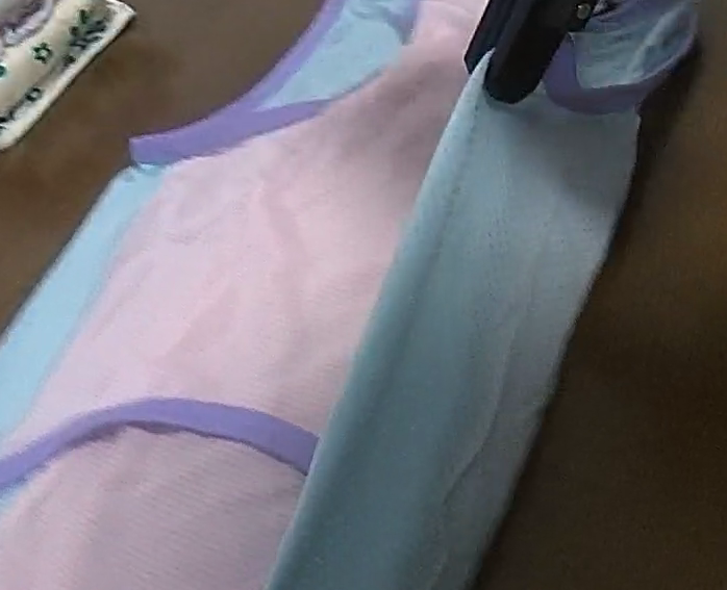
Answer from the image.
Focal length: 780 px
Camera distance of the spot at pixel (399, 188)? 30.0 centimeters
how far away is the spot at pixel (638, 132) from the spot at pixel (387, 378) 16.4 centimeters
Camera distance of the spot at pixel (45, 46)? 48.5 centimeters
